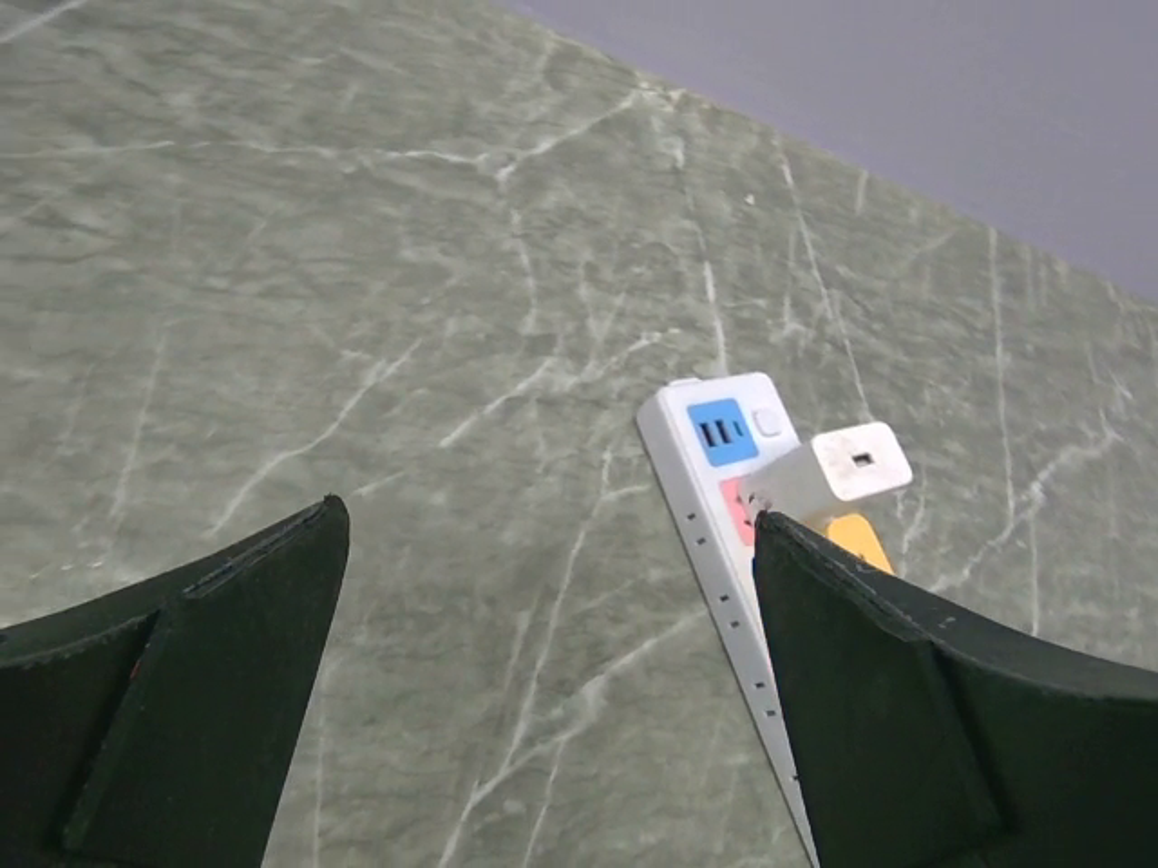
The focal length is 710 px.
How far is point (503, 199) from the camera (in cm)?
41.1
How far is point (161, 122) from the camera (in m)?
0.342
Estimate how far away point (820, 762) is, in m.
0.108
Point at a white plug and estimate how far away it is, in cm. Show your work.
Location: (851, 465)
Opposite edges: (804, 444), (842, 514)
Apparent size = √((842 − 804)² + (514 − 444)²) = 80 px
Real size ≈ 3.4 cm
Depth = focal length × real size / apparent size = 710 × 3.4 / 80 = 30.2 cm
